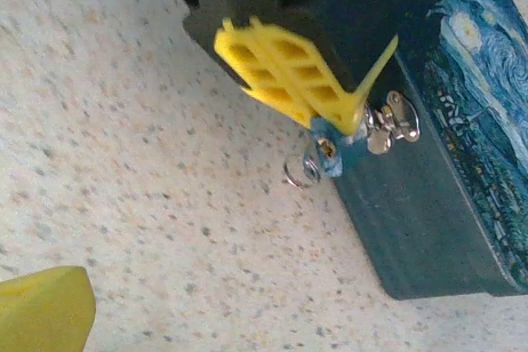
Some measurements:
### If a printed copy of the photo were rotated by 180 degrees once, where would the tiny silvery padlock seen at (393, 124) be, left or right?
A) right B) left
B

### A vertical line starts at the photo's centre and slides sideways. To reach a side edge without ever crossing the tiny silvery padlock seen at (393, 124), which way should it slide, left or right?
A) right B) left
B

